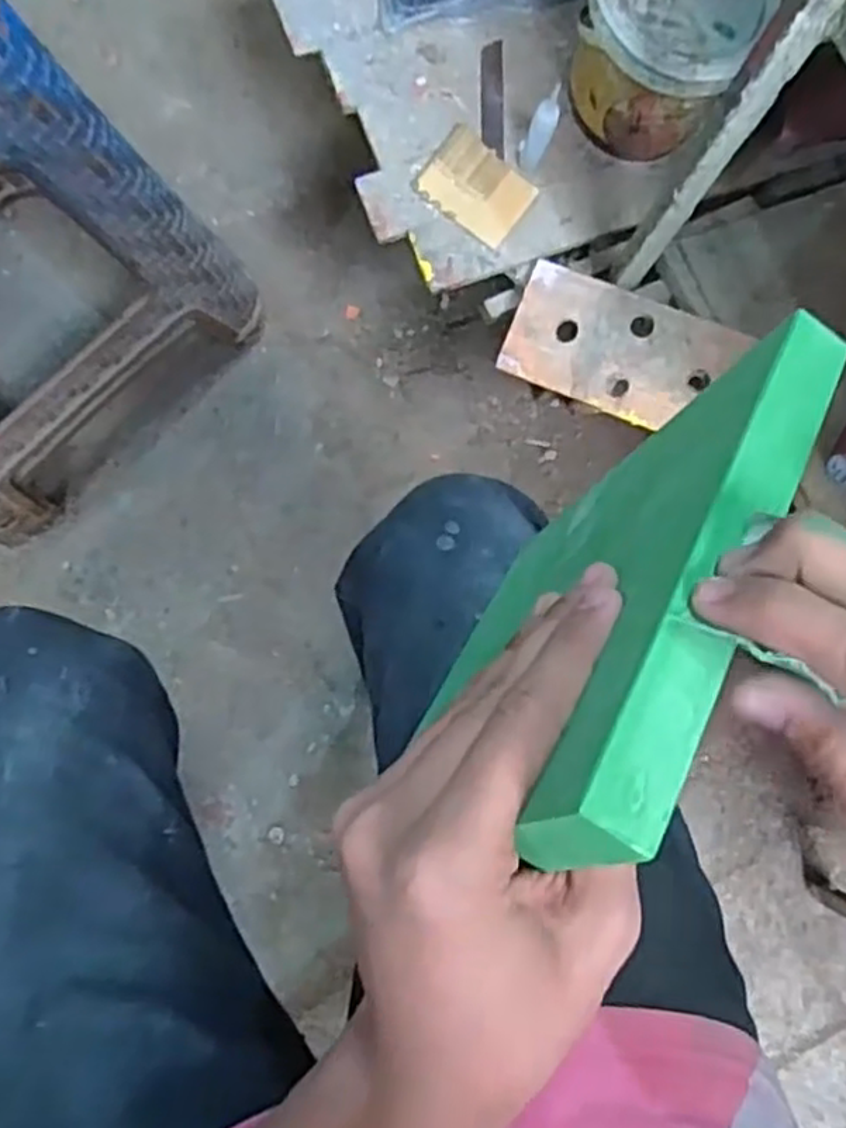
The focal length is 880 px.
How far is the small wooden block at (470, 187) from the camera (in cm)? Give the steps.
Endpoints: (434, 153), (520, 220)
Actual size ≈ 8.5 cm
Size in the image = √((520 − 434)² + (220 − 153)²) = 109 px
Distance = focal length × actual size / size in the image = 880 × 8.5 / 109 = 68.6 cm
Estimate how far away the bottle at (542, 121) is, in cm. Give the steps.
Endpoints: (561, 84), (520, 169)
Actual size ≈ 7.0 cm
Size in the image = √((561 − 520)² + (169 − 84)²) = 94 px
Distance = focal length × actual size / size in the image = 880 × 7.0 / 94 = 65.5 cm
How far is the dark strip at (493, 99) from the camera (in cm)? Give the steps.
Endpoints: (498, 39), (498, 157)
Actual size ≈ 9.2 cm
Size in the image = 157 − 39 = 118 px
Distance = focal length × actual size / size in the image = 880 × 9.2 / 118 = 68.6 cm
